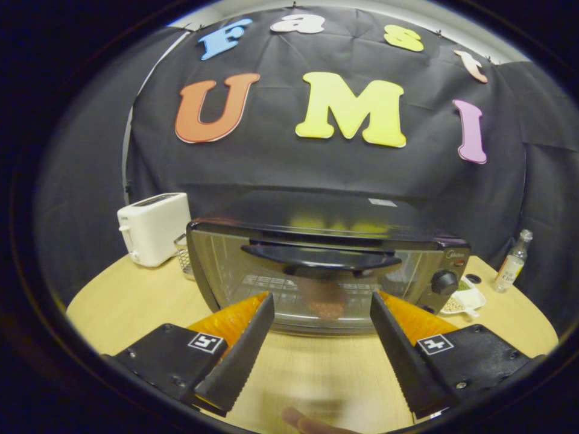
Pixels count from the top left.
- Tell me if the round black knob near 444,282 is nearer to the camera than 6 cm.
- no
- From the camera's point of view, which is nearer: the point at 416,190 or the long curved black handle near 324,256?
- The long curved black handle near 324,256.
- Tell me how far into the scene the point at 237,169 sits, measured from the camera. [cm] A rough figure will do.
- About 58 cm from the camera.
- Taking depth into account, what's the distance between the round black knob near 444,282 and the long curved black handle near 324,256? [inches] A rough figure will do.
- Around 6 in, point to point.
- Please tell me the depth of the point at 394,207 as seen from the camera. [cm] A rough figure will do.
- It's roughly 30 cm from the lens.
